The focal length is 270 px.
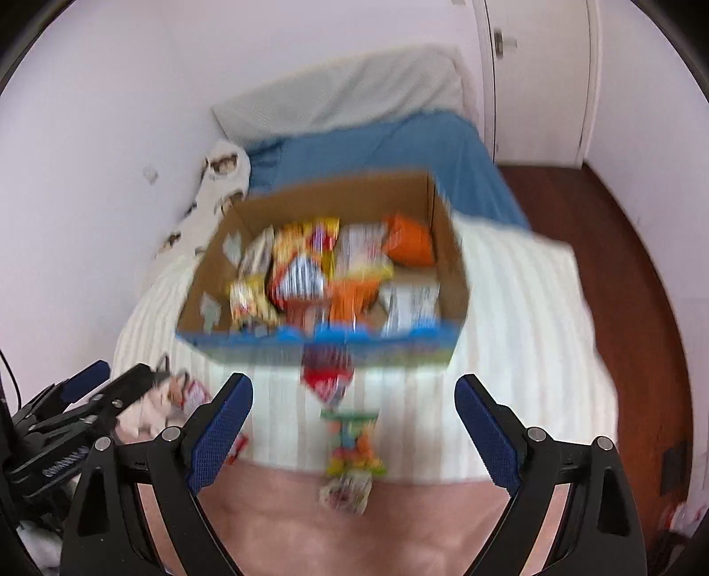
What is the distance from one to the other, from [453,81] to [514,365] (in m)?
1.75

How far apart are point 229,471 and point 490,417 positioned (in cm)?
43.0

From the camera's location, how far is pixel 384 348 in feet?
0.94

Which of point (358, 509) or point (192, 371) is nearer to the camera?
point (358, 509)

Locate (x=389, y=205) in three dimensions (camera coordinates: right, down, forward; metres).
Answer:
(0.055, -0.161, 0.423)

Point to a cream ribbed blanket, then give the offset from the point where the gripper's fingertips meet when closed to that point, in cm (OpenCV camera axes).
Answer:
(510, 332), offset (22.2, 0.6, 21.7)

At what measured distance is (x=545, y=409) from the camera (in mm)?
284

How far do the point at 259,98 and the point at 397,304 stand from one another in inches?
68.69

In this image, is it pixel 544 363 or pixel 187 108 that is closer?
pixel 544 363

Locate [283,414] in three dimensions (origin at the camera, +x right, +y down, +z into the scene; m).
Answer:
(-0.108, 0.164, 0.369)

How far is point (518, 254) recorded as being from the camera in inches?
16.37

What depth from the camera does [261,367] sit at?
401 mm

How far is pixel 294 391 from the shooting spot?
0.38 m

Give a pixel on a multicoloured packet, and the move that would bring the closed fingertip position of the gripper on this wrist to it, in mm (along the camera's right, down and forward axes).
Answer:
[355,448], offset (-2, 153, 192)

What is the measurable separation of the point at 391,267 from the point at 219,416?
0.34m

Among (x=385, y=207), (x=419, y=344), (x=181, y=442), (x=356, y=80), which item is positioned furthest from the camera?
(x=356, y=80)

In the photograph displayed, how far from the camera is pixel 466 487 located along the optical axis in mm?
274

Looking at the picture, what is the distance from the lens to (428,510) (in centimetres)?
26.8

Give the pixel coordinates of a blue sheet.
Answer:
[377,146]

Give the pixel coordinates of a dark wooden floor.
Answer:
(621, 266)

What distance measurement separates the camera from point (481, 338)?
0.36m
